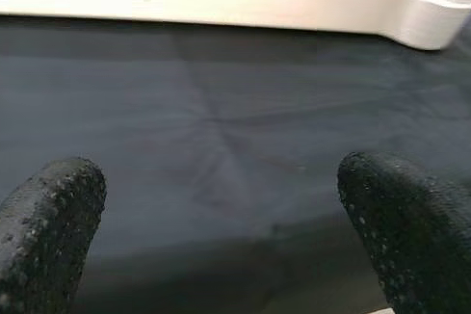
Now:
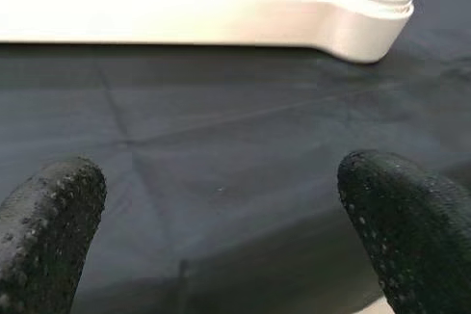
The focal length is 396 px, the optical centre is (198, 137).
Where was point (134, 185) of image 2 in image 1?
[221, 157]
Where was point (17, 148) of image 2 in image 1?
[113, 118]
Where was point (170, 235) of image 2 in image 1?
[258, 204]
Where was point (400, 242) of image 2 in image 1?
on the gripper
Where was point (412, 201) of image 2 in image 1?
on the gripper
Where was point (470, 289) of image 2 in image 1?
on the gripper
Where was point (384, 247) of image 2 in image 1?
on the gripper
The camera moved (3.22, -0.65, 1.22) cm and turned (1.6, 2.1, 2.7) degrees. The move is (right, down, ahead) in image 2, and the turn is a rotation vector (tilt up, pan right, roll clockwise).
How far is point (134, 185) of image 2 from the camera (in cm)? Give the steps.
Same point in image 1: (221, 157)
Lens distortion: small
With the camera's turn undone = (221, 157) rotated by (-1.6, -2.1, -2.7) degrees = (208, 167)
Disparity in x = 208 - 134 = 74 px
Pixels from centre = 208 - 198 = 10 px
Depth = (focal length * move right - pixels from centre * move ahead) / disparity = (396 * 3.22 - 10 * 1.22) / 74 = (1275.12 - 12.2) / 74 = 1262.92 / 74 = 17.1 cm
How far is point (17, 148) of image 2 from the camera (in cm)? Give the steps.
Same point in image 1: (113, 118)
Lens distortion: small
With the camera's turn undone = (113, 118) rotated by (-1.6, -2.1, -2.7) degrees = (97, 133)
Disparity in x = 97 - 17 = 80 px
Pixels from centre = 97 - 198 = -101 px
Depth = (focal length * move right - pixels from centre * move ahead) / disparity = (396 * 3.22 - (-101) * 1.22) / 80 = (1275.12 - (-123.22)) / 80 = 1398.34 / 80 = 17.5 cm
